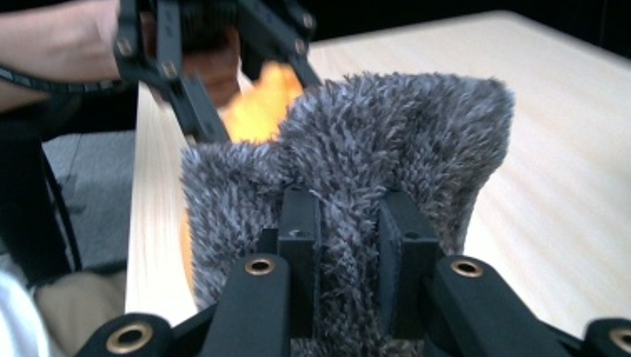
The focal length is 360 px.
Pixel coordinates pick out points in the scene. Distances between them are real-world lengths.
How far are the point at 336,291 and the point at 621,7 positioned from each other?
1.73m

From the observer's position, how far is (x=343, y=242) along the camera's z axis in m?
0.09

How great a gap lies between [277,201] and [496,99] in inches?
2.43

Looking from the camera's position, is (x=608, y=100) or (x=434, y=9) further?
(x=434, y=9)

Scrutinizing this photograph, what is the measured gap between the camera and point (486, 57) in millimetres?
506

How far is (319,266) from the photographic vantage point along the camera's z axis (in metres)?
0.08

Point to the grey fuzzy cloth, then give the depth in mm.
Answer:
[386, 140], 88 mm

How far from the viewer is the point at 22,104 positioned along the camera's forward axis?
1.098ft

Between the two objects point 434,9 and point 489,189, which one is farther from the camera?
point 434,9

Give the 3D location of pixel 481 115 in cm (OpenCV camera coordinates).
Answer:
(4.2, -1.6, 9.3)

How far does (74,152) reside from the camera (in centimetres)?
154.0

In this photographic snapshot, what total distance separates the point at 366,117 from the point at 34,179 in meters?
0.47

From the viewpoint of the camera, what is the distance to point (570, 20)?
138.8 centimetres

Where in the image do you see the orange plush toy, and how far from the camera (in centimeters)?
(264, 109), 14.2 centimeters

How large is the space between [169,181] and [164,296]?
0.406ft

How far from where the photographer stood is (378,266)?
3.42 inches

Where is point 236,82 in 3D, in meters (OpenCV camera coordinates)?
(-0.053, -0.064, 0.242)

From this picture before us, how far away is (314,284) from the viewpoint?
73 millimetres

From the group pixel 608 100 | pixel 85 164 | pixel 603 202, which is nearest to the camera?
pixel 603 202
